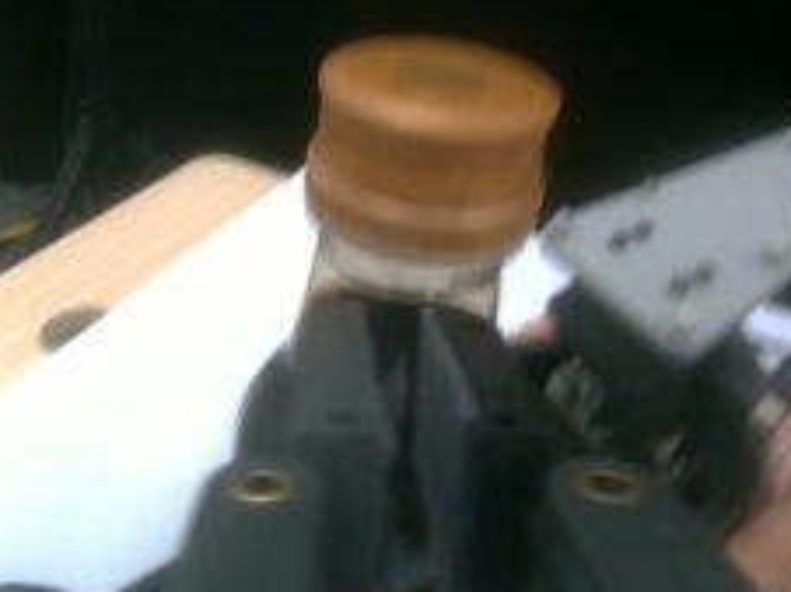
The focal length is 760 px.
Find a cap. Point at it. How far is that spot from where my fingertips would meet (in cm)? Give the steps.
Where the fingertips would meet: at (383, 369), depth ~ 11.4 cm
Cap: at (432, 145), depth ~ 11.2 cm
Forward = object depth - fingertip depth = 11.2 - 11.4 = -0.2 cm
Right of the fingertips ~ 0.7 cm
Down from the fingertips ~ -3.3 cm
Total distance = sqrt(forward**2 + right**2 + down**2) = sqrt((-0.2)**2 + 0.7**2 + (-3.3)**2) = 3.4 cm
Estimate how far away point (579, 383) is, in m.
0.219
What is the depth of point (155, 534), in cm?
33.3
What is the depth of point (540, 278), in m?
0.521
